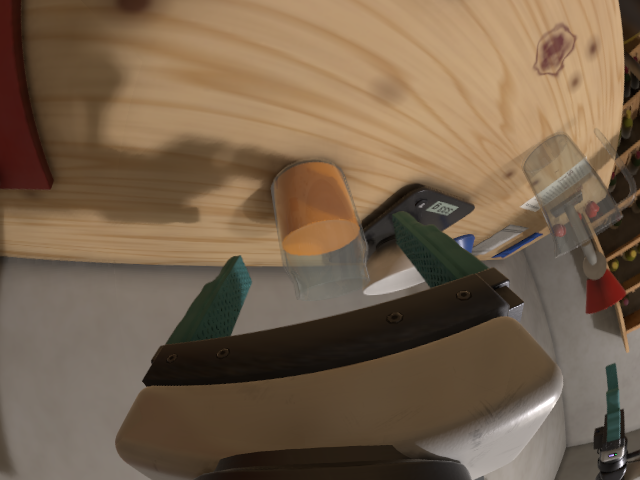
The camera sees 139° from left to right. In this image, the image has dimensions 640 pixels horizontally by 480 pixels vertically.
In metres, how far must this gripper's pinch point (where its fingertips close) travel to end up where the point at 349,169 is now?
0.110

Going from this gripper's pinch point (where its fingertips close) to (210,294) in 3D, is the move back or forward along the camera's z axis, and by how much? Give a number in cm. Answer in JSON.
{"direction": "back", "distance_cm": 5.1}

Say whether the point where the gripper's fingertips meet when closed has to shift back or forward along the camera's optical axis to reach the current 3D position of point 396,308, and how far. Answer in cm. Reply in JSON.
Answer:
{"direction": "back", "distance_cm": 11.6}

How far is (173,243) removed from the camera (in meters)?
0.308

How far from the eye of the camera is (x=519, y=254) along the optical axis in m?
1.321

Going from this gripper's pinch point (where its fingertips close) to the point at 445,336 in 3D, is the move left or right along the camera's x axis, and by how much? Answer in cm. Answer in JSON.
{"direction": "right", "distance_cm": 3.1}

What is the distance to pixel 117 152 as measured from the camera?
0.159m

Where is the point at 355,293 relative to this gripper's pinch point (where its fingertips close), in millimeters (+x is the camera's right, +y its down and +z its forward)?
(74, 103, 345)

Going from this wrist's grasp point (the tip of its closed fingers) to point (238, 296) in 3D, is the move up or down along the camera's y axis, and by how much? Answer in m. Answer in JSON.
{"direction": "down", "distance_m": 0.029}

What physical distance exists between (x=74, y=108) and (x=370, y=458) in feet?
0.759

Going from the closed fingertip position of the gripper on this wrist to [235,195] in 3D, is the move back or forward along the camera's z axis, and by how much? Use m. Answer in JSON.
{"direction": "forward", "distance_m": 0.069}

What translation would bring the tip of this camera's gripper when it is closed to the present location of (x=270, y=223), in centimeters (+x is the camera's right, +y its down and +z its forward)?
(-6.0, -2.7, 13.6)

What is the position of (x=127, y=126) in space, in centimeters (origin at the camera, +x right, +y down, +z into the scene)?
(-14.0, -8.3, 14.3)

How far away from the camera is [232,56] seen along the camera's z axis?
0.126m

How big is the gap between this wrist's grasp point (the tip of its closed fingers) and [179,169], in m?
0.139

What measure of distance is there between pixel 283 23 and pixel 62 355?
45.4 centimetres

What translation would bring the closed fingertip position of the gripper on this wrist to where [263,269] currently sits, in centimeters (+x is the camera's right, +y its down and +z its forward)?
(-9.8, 4.5, 26.7)

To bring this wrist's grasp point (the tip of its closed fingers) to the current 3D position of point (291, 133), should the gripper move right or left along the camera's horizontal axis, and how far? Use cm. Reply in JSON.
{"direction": "left", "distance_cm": 2.2}

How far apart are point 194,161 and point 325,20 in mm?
149

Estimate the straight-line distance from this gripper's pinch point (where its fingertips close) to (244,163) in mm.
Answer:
103
